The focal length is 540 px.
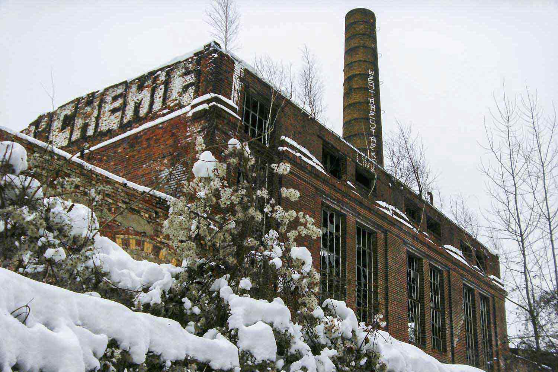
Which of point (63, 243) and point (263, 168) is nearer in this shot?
point (63, 243)

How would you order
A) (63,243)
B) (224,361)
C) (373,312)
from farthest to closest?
(373,312) → (63,243) → (224,361)

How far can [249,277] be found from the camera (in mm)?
6078

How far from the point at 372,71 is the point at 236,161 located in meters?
19.0

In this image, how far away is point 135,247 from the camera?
9.32 metres

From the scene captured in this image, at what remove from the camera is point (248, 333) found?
185 inches

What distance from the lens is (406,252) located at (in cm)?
1700

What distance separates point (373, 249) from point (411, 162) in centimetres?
568

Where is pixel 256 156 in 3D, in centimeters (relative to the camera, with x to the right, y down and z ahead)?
(-51, -66, 1205)

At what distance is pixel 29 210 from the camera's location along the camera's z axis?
528 cm

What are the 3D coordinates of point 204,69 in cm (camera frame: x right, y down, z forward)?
(-172, -269, 1242)

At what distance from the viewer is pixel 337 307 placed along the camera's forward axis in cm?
626

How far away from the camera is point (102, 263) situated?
5535 millimetres

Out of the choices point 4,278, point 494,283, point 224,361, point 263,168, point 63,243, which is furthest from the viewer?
point 494,283

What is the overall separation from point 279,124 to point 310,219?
21.0ft

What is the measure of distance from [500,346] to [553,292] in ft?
33.2

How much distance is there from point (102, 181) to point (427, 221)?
1376 centimetres

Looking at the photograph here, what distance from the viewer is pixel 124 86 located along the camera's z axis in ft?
46.6

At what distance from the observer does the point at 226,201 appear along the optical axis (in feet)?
21.5

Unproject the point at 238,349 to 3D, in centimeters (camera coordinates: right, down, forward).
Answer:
(-35, 142, 468)

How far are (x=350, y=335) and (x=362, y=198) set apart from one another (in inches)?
377

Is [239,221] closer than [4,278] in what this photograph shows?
No

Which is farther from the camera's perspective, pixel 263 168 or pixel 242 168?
pixel 263 168
